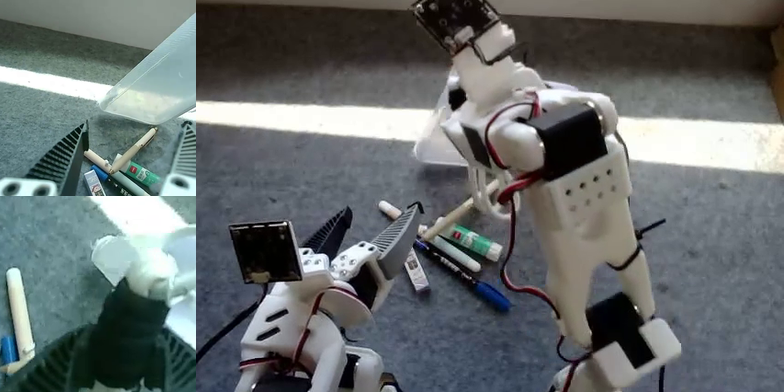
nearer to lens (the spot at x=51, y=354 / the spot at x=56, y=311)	the spot at x=51, y=354
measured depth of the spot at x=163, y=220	360 mm
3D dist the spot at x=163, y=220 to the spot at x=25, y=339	161 mm
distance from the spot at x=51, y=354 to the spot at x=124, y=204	268 mm
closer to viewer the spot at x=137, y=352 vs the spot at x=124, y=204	the spot at x=137, y=352
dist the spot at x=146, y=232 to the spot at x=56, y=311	107 mm
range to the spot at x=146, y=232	356 mm
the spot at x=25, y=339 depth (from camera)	320 mm
